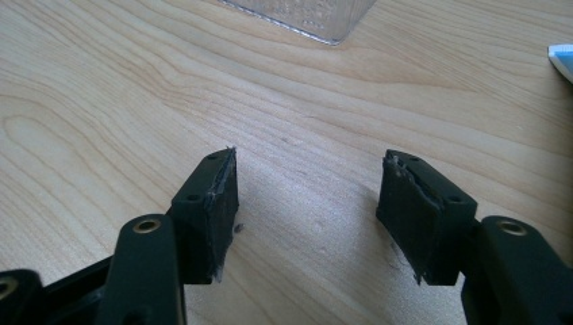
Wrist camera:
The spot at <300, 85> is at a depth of 0.14 metres.
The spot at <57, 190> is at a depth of 0.11 metres.
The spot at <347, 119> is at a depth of 0.13 metres.
